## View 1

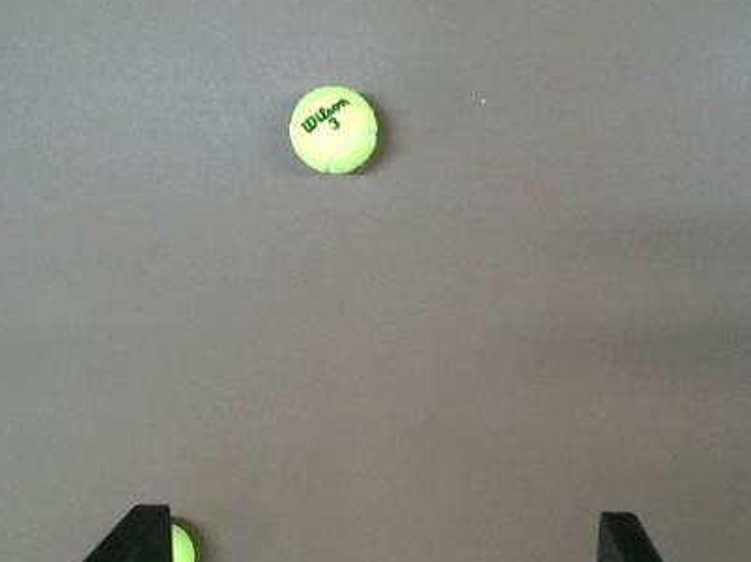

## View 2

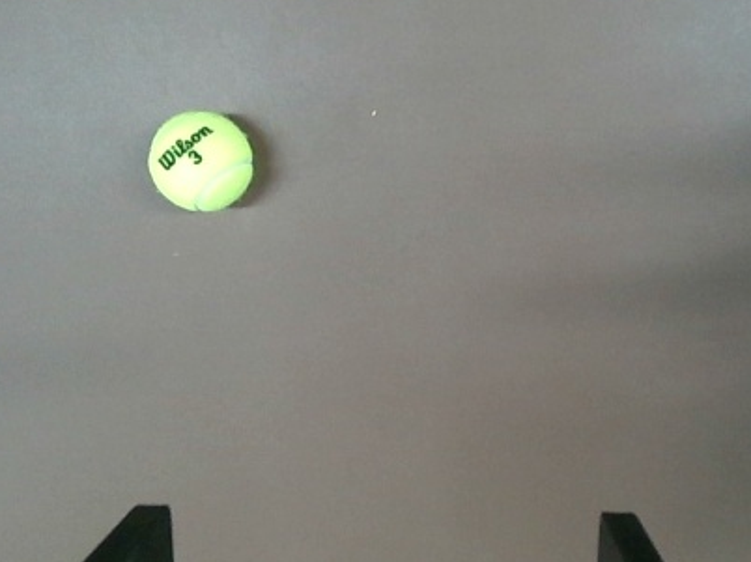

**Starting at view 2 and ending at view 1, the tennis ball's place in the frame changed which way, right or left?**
Right.

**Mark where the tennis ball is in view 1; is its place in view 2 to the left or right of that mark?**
Left.

